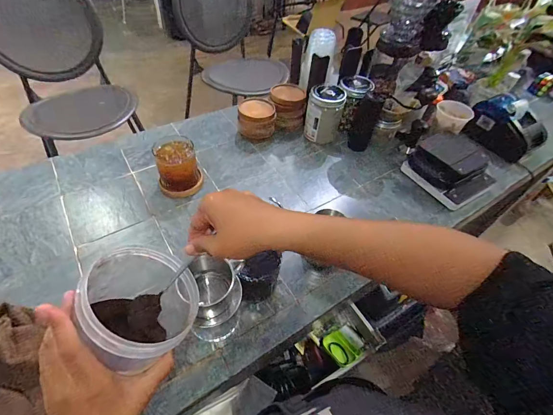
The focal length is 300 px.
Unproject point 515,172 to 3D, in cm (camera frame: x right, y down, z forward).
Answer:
(60.6, -8.9, 78.2)

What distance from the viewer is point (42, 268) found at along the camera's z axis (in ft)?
1.727

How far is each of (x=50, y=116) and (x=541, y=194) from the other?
271.0 cm

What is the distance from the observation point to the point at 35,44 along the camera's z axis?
108.6 centimetres

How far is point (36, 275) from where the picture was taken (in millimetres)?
516

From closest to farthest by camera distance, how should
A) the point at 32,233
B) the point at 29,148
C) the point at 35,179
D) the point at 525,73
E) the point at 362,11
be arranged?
the point at 32,233
the point at 35,179
the point at 525,73
the point at 29,148
the point at 362,11

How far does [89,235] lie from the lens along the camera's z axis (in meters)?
0.576

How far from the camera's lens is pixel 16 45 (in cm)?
105.4

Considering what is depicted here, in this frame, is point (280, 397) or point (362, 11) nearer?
point (280, 397)

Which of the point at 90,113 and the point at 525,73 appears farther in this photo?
the point at 90,113

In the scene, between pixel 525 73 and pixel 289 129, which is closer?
pixel 289 129

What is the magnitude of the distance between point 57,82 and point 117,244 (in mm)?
1029

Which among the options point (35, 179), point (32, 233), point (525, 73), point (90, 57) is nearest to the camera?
point (32, 233)

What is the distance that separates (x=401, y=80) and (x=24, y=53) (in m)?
1.323

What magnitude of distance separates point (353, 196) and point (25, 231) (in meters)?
0.676

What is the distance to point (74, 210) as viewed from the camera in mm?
605

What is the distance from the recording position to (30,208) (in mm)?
597

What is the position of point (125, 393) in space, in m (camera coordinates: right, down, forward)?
(-0.143, 0.175, 0.286)

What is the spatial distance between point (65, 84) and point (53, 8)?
0.270 metres

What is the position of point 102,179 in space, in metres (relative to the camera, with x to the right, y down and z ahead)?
(-0.392, -0.063, 0.665)

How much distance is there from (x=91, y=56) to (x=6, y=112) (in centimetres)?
148.6

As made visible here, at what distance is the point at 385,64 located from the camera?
80.2 cm

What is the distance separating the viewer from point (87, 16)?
3.693 ft
